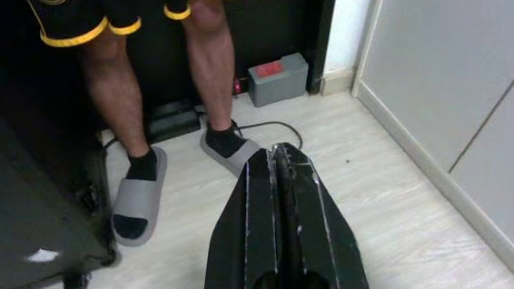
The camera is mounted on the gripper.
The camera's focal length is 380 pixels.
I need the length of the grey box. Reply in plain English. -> Along its longest axis, the grey box measures 179 millimetres.
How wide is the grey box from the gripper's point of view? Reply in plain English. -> The estimated width of the grey box is 120 millimetres.
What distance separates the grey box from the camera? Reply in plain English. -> The depth at the grey box is 1101 millimetres.
